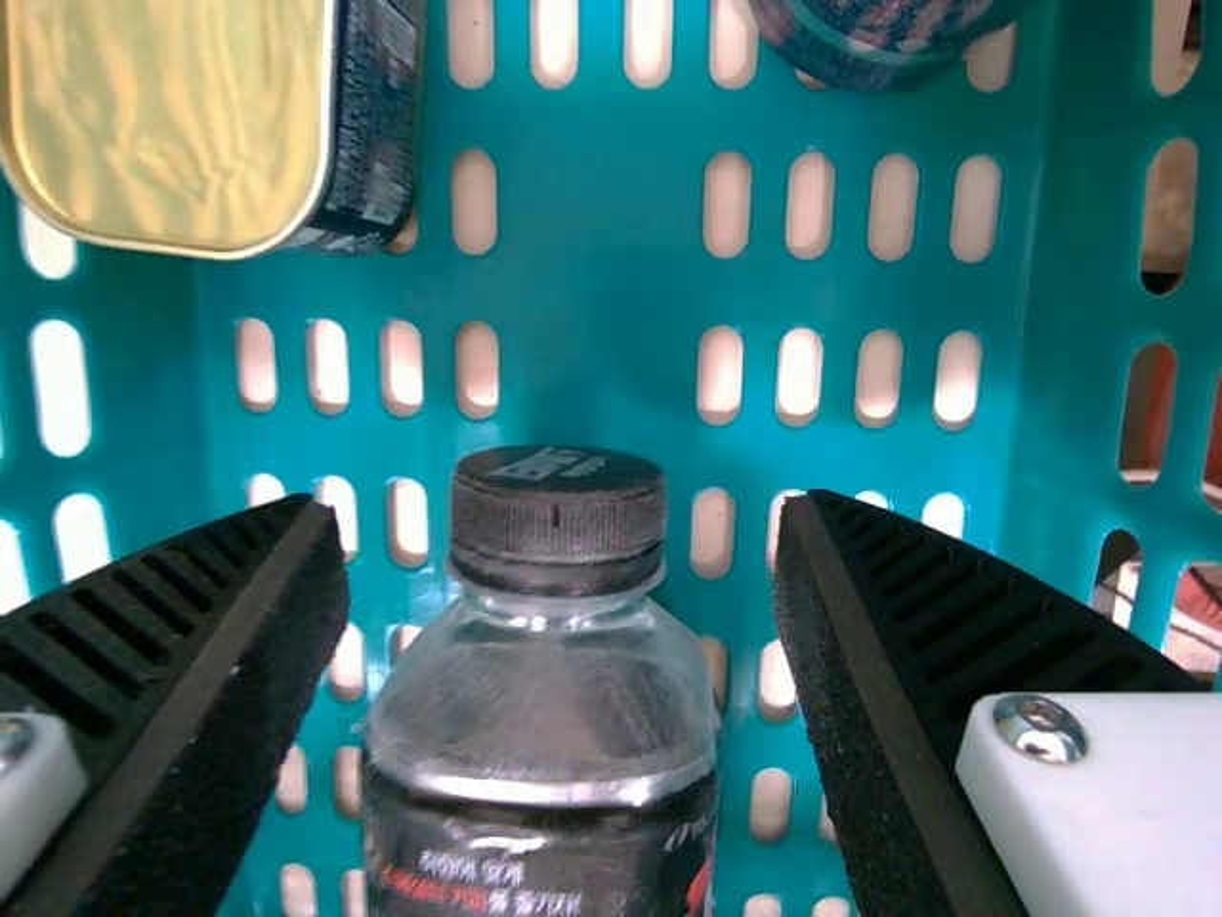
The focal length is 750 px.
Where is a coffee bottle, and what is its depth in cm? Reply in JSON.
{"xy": [547, 734], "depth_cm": 11.9}
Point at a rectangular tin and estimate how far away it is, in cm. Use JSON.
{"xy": [163, 117], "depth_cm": 11.8}
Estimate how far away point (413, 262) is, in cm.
16.7
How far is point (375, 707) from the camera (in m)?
0.13
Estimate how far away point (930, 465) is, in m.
0.17
